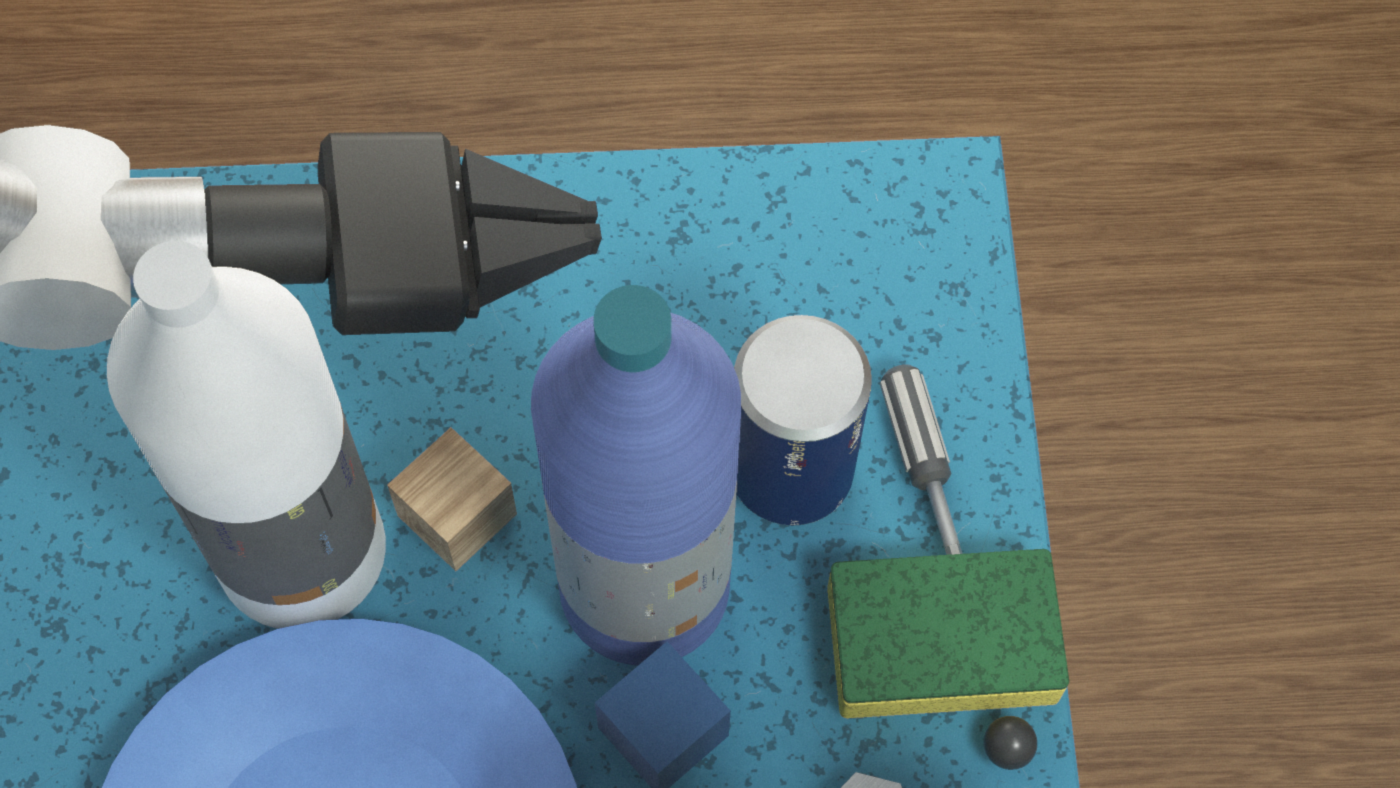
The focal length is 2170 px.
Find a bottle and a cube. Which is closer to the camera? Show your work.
Bottle: at (247, 436), depth ≈ 89.4 cm
Cube: at (663, 718), depth ≈ 104.3 cm
Depths: 89.4 < 104.3
Answer: bottle
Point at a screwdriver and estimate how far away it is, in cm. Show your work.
Pixel: (920, 443)
Endpoints: (896, 366), (954, 553)
Span in the image = √((954 - 896)² + (553 - 366)²) = 196 px
Real span ≈ 10.4 cm
Distance = focal length · real span / span in the image = 2170 · 10.4 / 196 = 115.1 cm
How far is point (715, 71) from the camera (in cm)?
219.8
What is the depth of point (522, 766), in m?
1.066
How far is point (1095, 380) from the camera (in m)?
2.062
